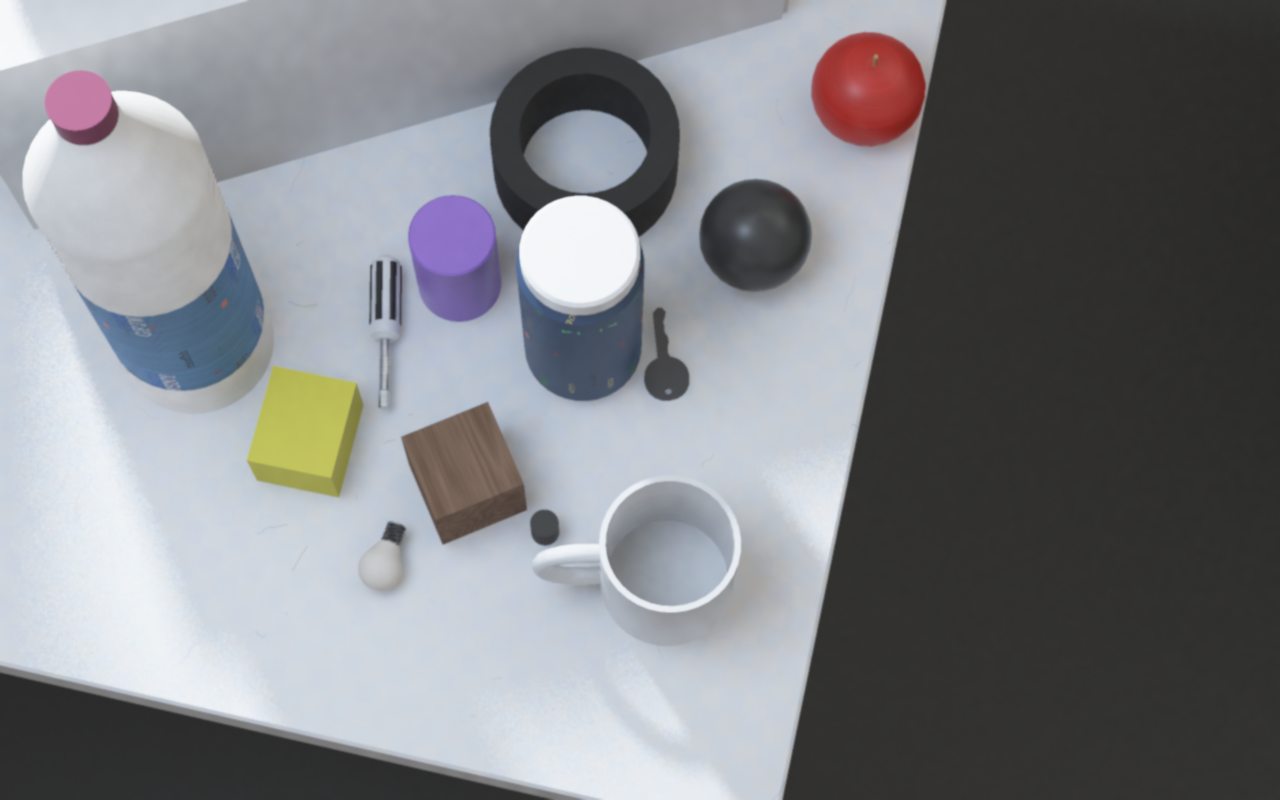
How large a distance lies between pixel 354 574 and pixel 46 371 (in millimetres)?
218

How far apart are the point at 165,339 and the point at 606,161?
0.305 metres

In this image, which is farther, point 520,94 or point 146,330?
point 520,94

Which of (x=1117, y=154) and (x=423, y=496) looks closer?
(x=423, y=496)

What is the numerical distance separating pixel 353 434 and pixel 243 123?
0.188m

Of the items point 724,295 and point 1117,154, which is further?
point 1117,154

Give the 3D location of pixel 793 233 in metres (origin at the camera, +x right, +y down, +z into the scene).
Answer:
(0.087, -0.094, 1.270)

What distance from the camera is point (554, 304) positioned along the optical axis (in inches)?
45.72

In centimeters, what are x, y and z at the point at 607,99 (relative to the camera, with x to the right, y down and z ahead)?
(-1.9, -17.9, 133.7)

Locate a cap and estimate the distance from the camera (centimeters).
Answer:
(544, 527), 125.2 centimeters

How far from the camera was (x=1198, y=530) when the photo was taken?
1996mm

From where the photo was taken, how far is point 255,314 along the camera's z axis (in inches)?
48.86

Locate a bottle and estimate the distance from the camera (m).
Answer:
(148, 243), 1.070 m

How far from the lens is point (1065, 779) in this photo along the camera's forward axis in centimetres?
192.3

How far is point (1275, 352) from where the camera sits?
2.052 meters

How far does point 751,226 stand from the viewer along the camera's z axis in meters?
1.263

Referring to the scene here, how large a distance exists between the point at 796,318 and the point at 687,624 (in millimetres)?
210

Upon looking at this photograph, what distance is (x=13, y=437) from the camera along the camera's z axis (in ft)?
4.215

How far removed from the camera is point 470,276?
1250mm
